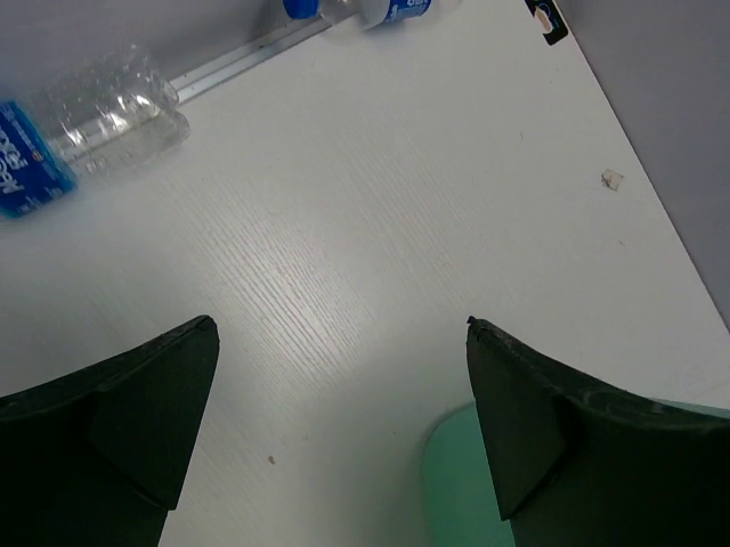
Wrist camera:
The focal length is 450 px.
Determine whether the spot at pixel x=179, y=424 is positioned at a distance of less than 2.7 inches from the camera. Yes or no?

No.

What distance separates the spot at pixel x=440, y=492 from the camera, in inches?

13.3 inches.

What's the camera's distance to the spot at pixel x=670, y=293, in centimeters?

It's about 49.6 centimeters away.

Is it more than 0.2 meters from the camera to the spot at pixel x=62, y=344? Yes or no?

Yes.

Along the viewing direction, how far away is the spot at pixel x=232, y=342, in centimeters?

The depth is 32.5 centimeters.

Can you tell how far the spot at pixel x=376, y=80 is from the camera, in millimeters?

Close to 380 millimeters.

